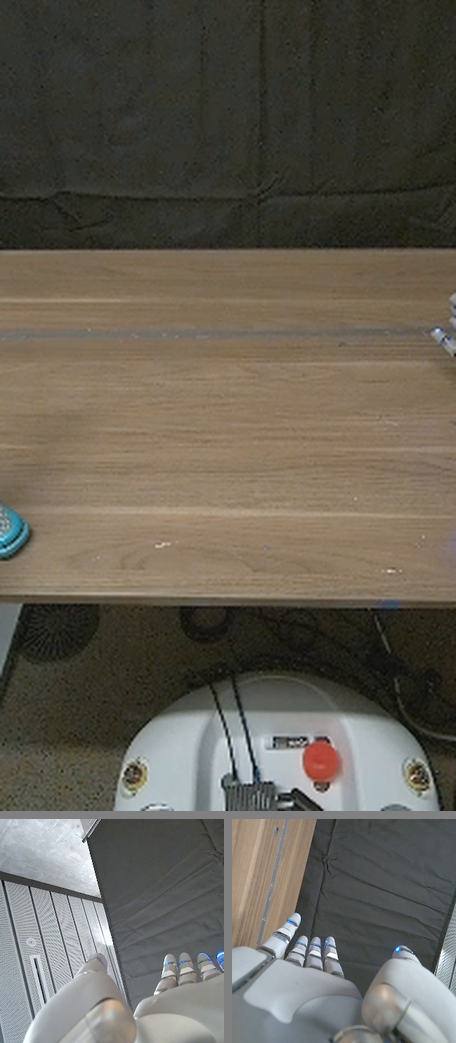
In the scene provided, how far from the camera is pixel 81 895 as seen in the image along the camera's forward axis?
222.4cm

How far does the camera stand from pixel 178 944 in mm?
800

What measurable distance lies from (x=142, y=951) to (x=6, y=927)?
3.696ft

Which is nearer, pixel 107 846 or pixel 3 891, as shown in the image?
pixel 107 846

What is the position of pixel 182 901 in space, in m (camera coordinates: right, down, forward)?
(0.376, -0.146, 0.784)

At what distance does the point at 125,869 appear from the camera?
1082 millimetres

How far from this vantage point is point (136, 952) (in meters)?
0.990

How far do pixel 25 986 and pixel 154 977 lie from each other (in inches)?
40.69

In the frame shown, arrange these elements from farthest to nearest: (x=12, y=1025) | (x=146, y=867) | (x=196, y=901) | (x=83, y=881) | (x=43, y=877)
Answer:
(x=83, y=881), (x=43, y=877), (x=12, y=1025), (x=146, y=867), (x=196, y=901)

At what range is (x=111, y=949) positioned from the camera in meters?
2.191

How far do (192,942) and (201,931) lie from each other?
69mm

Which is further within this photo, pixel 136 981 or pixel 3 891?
pixel 3 891

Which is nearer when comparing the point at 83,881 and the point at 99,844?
the point at 99,844

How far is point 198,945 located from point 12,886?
1630 millimetres

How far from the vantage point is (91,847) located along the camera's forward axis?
138.2 centimetres

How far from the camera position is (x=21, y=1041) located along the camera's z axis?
1.174 metres

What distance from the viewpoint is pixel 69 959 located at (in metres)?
1.711

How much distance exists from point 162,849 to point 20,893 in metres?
1.342

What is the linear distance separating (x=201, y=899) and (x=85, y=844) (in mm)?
1203

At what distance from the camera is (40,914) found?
1.698 m

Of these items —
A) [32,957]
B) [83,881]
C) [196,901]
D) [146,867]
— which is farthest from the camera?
[83,881]

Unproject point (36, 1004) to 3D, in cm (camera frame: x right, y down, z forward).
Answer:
(-57.1, 53.5, 134.5)

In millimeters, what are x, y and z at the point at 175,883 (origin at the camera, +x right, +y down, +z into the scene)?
(344, -238, 808)
